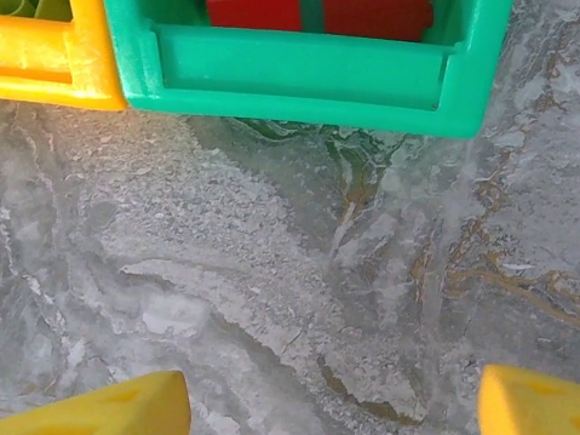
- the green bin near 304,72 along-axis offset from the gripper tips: 9 cm.
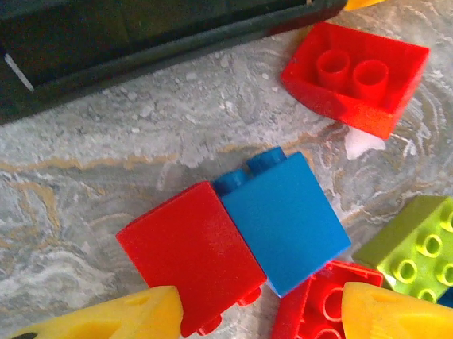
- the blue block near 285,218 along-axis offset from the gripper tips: 2 cm.
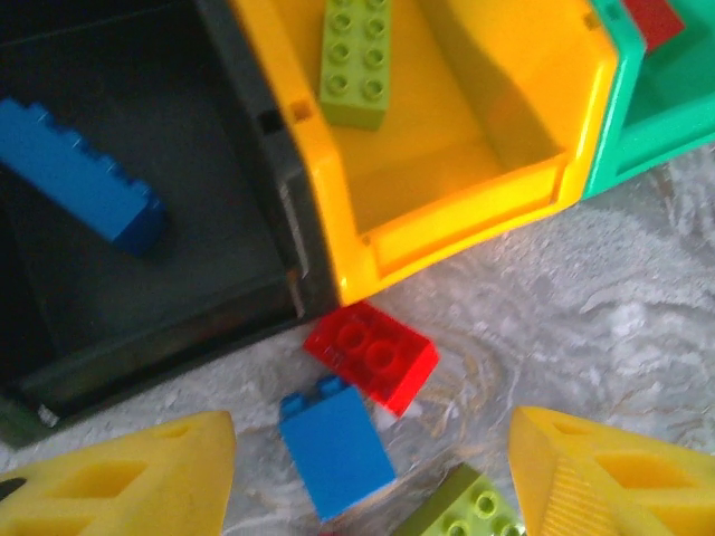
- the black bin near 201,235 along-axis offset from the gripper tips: 11 cm.
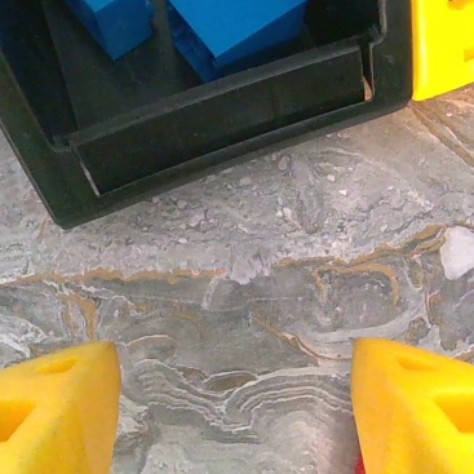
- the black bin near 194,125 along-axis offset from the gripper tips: 7 cm.
